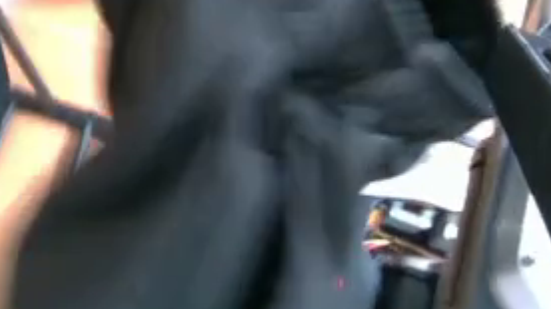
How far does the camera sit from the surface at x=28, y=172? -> 1.287 meters
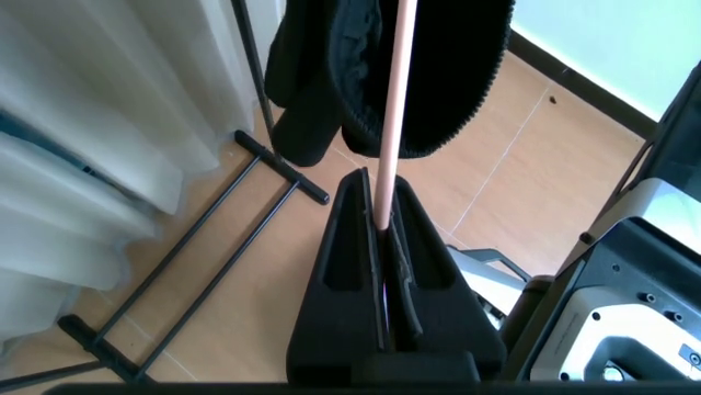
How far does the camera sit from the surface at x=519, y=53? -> 1.490 meters
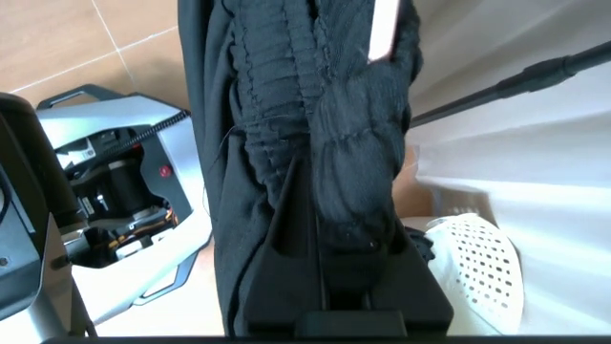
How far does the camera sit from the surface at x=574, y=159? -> 0.611 meters
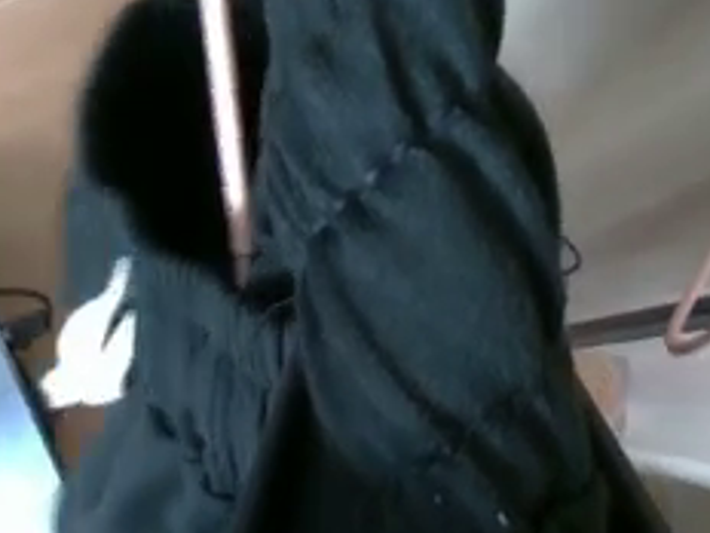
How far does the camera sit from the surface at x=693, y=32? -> 0.876 meters
